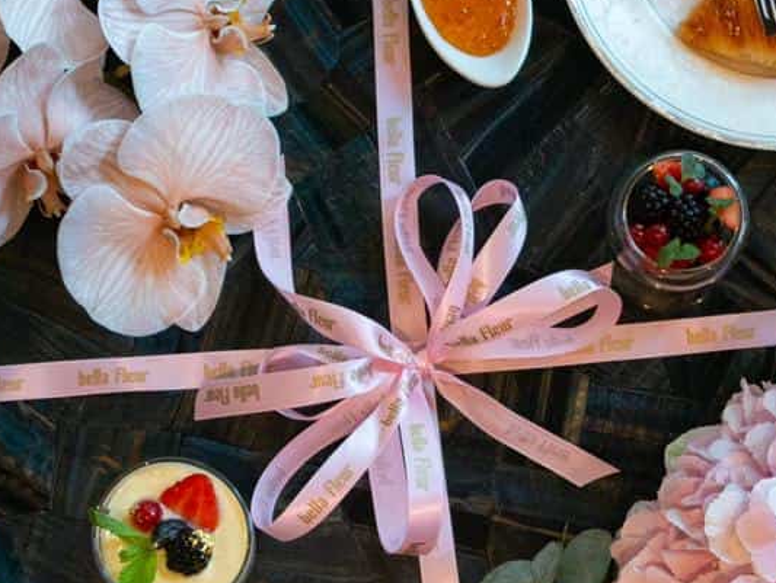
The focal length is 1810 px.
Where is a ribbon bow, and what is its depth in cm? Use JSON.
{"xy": [412, 370], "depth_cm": 82.4}
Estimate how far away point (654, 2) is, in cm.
84.3
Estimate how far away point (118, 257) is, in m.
0.785
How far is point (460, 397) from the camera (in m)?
0.823
